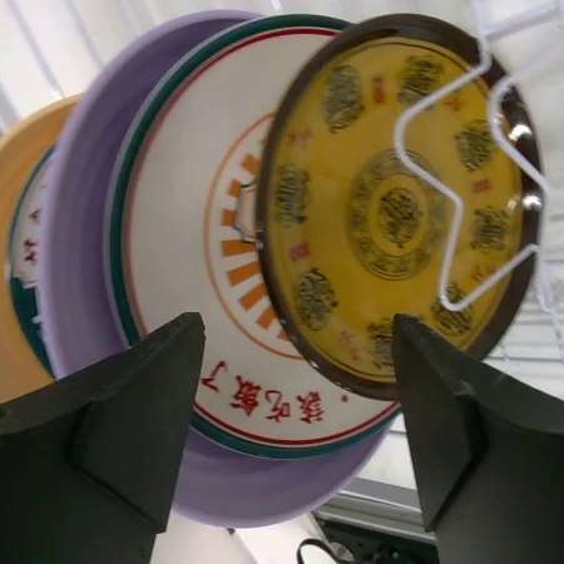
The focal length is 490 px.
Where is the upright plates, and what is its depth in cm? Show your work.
Pixel: (189, 212)
Endpoints: (213, 39), (268, 457)
Size in the image = sqrt((268 - 213)**2 + (457 - 39)**2) = 422 px
Physical size ~ 15.9 cm
Distance = focal length * physical size / size in the image = 490 * 15.9 / 422 = 18.5 cm
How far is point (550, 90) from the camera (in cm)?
21.8
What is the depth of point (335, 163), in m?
0.189
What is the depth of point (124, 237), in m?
0.162
